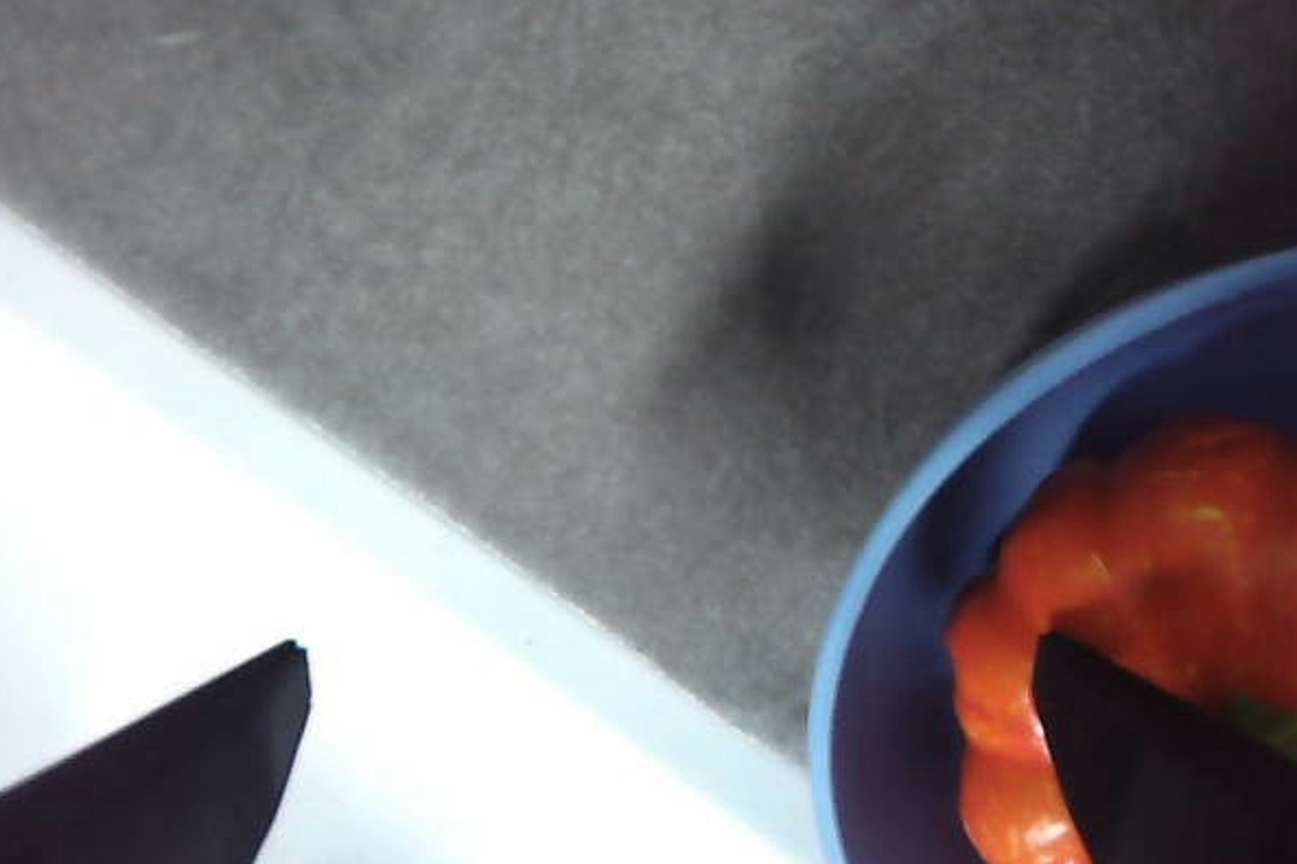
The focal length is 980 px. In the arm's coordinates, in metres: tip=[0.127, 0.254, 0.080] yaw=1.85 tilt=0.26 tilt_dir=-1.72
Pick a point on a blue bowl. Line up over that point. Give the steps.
Blue bowl: at (1249, 337)
Where the gripper would land: (754, 510)
Offset right in the image ≈ 0.074 m
Offset up in the image ≈ 0.037 m
Image right, in the arm's axes = (cos(yaw), sin(yaw)) = (cos(1.85), sin(1.85)) = (-0.276, 0.961)
Image up, in the arm's axes = (-sin(yaw), cos(yaw)) = (-0.961, -0.276)
Move = offset right × image right + offset up × image up = 0.074 × (-0.276, 0.961) + 0.037 × (-0.961, -0.276) = (-0.056, 0.061) m
New position = tip + move = (0.127, 0.254) + (-0.056, 0.061) = (0.071, 0.315) m
Distance to move = √((-0.056)² + 0.061²) = 0.083 m
Lined up before moving (within 0.02 m)? 0.083 ≥ 0.02, so no
